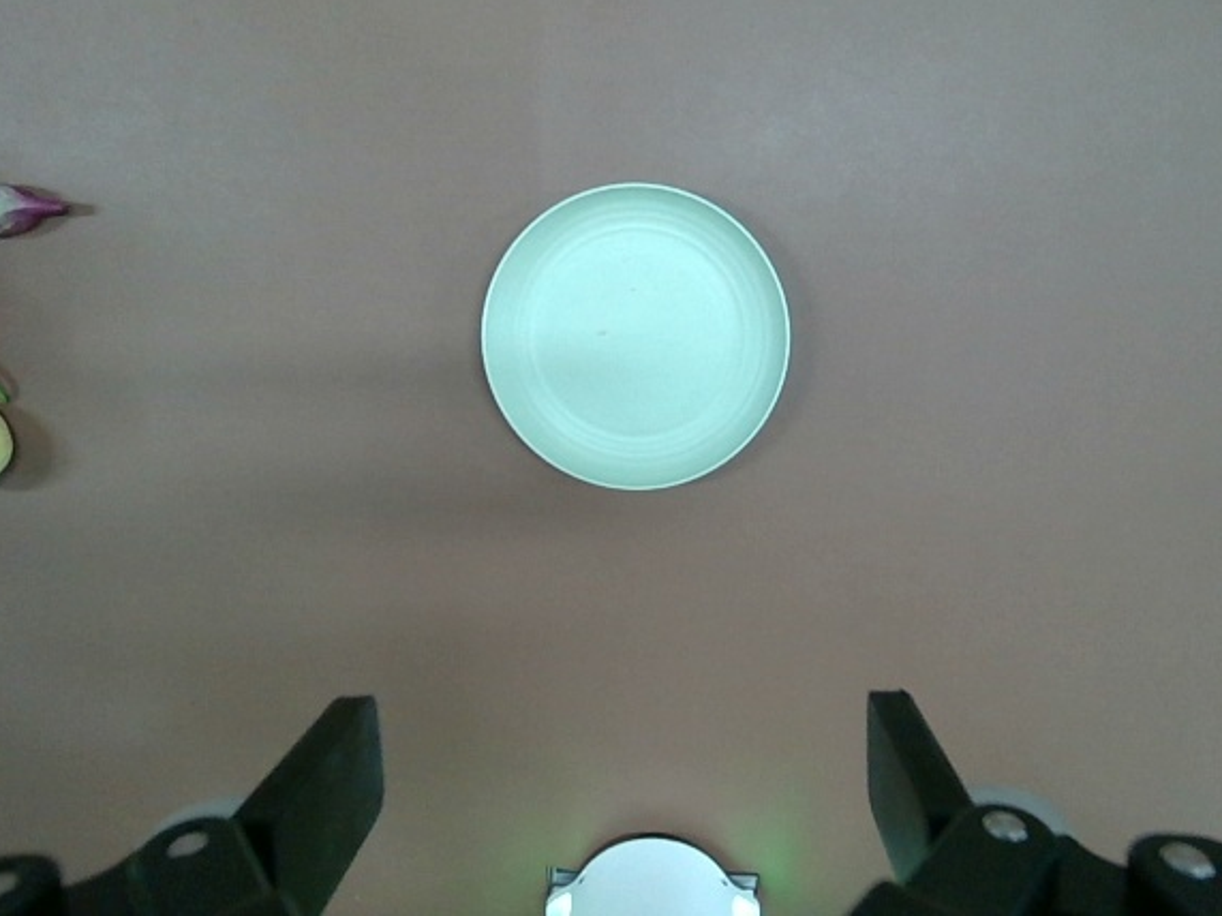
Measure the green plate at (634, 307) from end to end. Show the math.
Real size ~ 22.4 cm
Edges: (482, 337), (788, 337)
Size in the image = 788 - 482 = 306 px
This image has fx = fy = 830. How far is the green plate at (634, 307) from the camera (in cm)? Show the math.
Distance from the camera = focal length * real size / size in the image = 830 * 22.4 / 306 = 60.8 cm
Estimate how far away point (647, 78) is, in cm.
58.6
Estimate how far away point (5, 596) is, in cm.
67.0
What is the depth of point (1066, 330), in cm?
62.2
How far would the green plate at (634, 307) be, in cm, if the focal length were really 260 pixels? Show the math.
Distance from the camera = focal length * real size / size in the image = 260 * 22.4 / 306 = 19.0 cm
